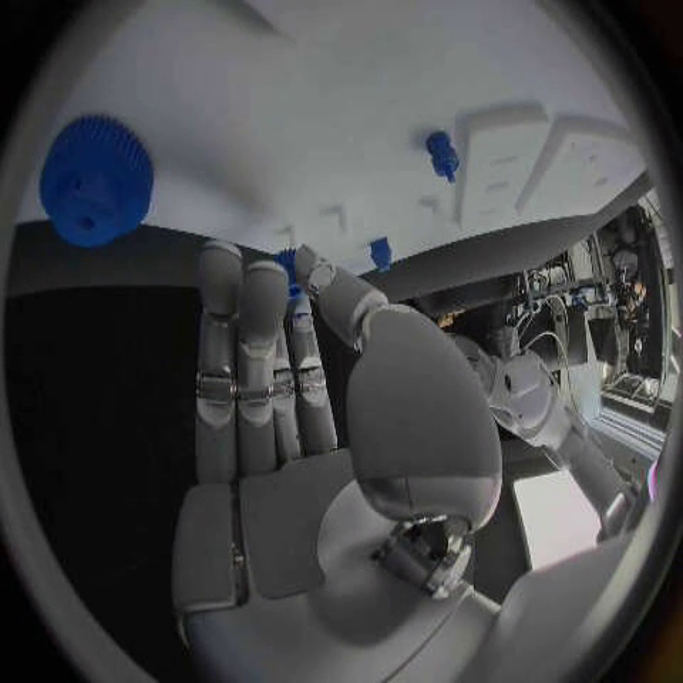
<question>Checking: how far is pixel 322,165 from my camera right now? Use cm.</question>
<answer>About 8.5 cm.</answer>
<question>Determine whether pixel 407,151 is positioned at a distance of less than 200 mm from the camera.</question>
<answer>Yes.</answer>
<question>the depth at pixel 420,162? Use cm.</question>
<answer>About 8.7 cm.</answer>
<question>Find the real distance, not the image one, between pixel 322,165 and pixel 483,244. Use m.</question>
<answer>About 0.268 m.</answer>
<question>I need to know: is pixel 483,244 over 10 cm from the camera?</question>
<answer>Yes.</answer>
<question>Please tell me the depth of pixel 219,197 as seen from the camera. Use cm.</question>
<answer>About 8.4 cm.</answer>
